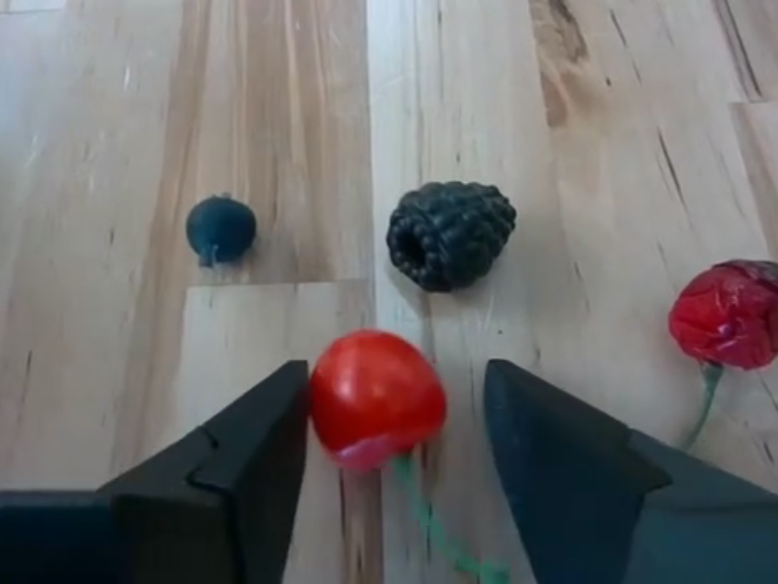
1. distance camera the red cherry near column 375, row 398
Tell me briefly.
The red cherry near column 375, row 398 is at a depth of 9.5 cm.
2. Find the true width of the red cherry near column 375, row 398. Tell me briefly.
To fit around the red cherry near column 375, row 398, the fingers should spread 2.5 cm.
